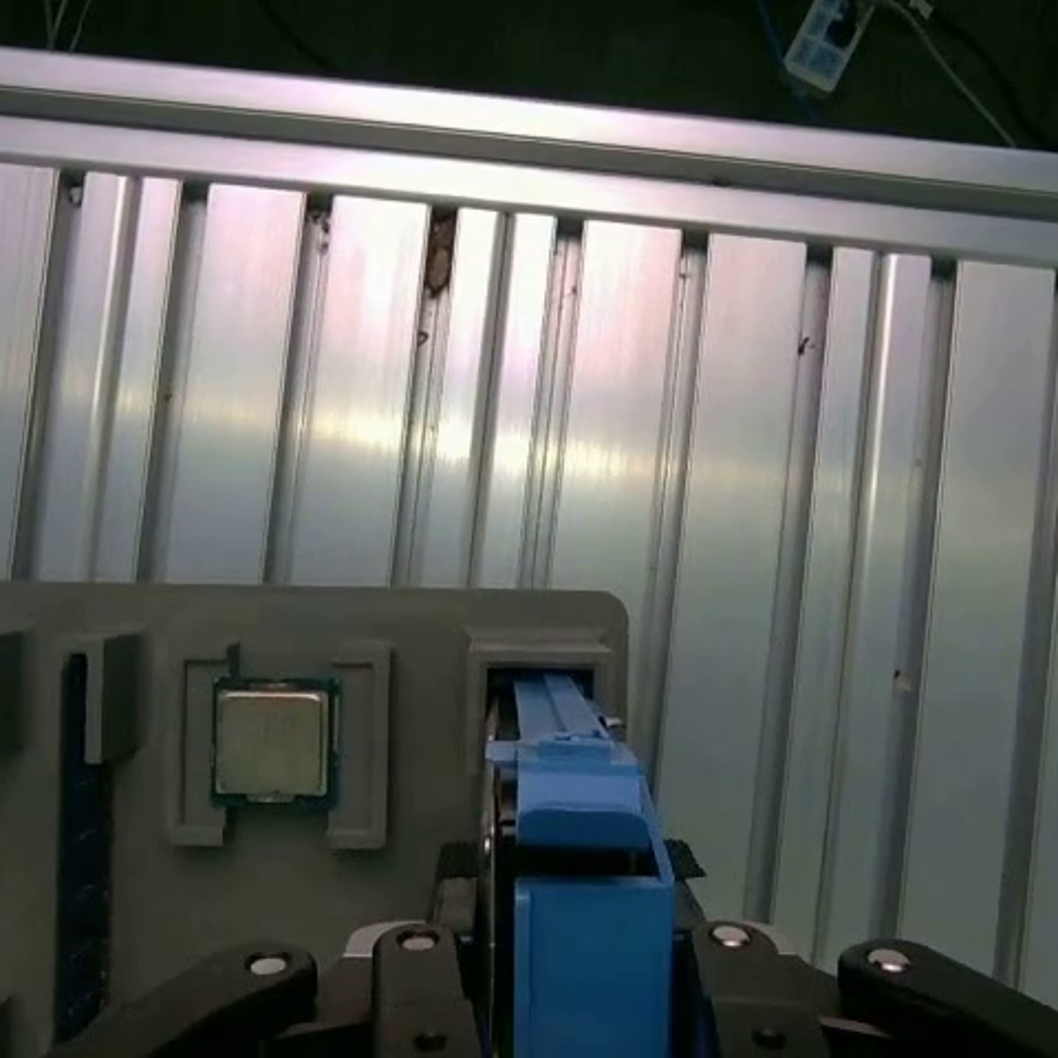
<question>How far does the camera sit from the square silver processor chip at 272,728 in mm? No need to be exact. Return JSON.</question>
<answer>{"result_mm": 251}</answer>
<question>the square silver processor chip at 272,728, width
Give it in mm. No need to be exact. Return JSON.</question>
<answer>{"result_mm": 33}</answer>
